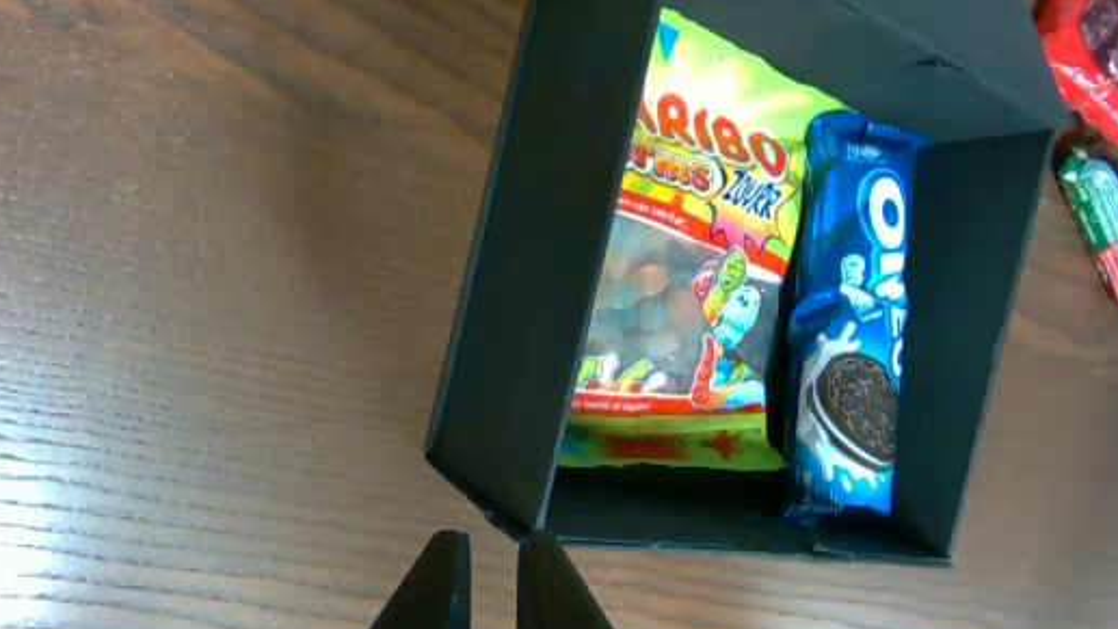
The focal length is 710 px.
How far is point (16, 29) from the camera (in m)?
0.196
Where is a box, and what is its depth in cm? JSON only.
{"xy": [881, 11], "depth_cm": 22.6}
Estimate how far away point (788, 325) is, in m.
0.312
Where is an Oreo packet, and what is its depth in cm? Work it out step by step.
Position in the image: (846, 327)
Endpoints: (830, 510), (869, 121)
Span in pixels = √((869 − 830)² + (510 − 121)²) = 391 px
True span ≈ 16.5 cm
Depth = focal length × true span / span in pixels = 710 × 16.5 / 391 = 30.0 cm
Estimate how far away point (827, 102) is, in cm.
29.5
